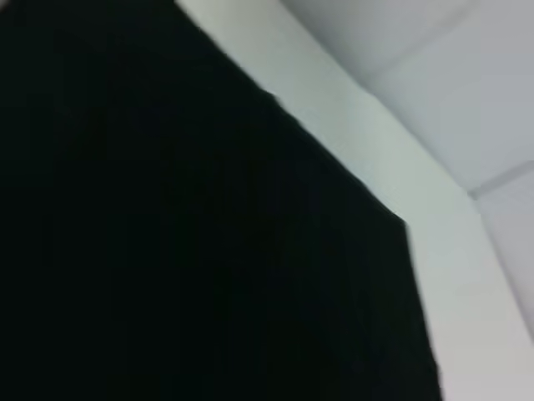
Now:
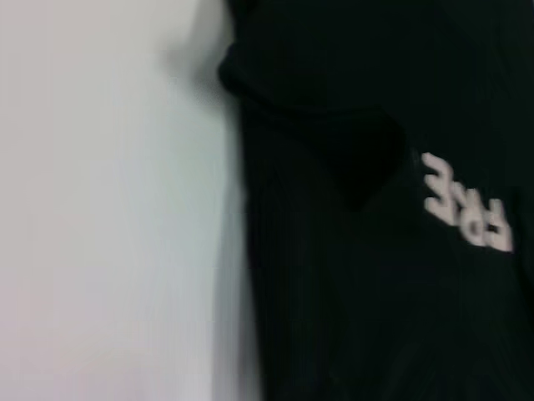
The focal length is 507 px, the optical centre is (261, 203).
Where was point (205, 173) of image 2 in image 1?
out of view
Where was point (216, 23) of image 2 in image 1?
out of view
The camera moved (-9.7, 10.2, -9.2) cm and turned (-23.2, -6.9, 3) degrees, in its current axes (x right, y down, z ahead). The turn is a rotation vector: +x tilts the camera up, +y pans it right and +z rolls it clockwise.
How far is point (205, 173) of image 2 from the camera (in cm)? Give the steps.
In image 1: out of view, so can't triangulate
Estimated depth ≈ 24.7 cm
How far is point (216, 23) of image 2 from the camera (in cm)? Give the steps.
In image 1: out of view, so can't triangulate
Estimated depth ≈ 28.3 cm
